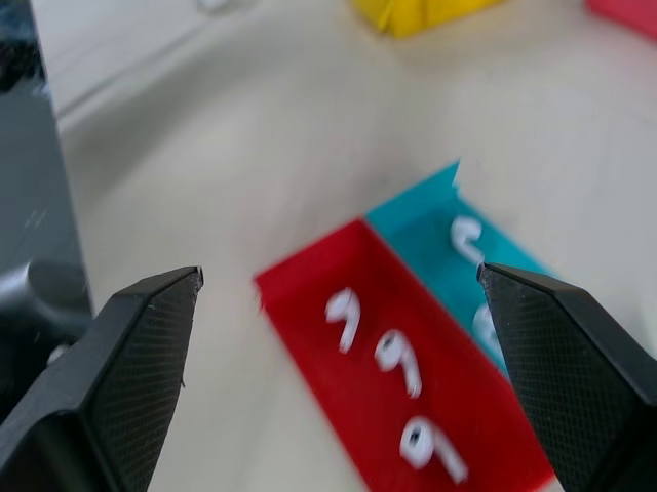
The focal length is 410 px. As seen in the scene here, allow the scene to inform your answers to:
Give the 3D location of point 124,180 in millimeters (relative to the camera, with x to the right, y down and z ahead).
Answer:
(-164, -53, 335)

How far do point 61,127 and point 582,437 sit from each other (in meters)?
0.458

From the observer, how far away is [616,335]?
0.066 metres

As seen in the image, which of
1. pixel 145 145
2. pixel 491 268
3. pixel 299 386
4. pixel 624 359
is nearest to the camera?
pixel 624 359

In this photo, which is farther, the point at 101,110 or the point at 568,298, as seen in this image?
the point at 101,110

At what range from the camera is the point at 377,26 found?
1.371ft

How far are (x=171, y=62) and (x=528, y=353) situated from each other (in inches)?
17.96

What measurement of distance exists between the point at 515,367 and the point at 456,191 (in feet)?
0.637

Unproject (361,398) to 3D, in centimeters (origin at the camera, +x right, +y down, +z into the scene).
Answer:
(1.8, 7.6, 20.2)

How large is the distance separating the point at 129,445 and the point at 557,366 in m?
0.073

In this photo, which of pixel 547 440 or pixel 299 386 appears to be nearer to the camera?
pixel 547 440

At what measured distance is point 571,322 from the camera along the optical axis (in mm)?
69

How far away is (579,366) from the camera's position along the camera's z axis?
67 millimetres

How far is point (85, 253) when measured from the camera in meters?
0.299

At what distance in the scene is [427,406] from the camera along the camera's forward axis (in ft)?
0.640

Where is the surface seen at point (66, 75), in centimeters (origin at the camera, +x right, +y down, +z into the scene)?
(-28.8, -18.9, 45.3)

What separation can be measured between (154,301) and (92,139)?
361 mm

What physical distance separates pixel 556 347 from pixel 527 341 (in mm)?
10

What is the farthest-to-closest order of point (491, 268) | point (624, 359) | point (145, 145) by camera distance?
point (145, 145) > point (491, 268) > point (624, 359)

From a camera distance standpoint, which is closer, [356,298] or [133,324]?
[133,324]

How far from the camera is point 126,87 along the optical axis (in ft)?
1.361

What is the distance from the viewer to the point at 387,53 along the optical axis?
389mm

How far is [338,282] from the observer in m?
0.237
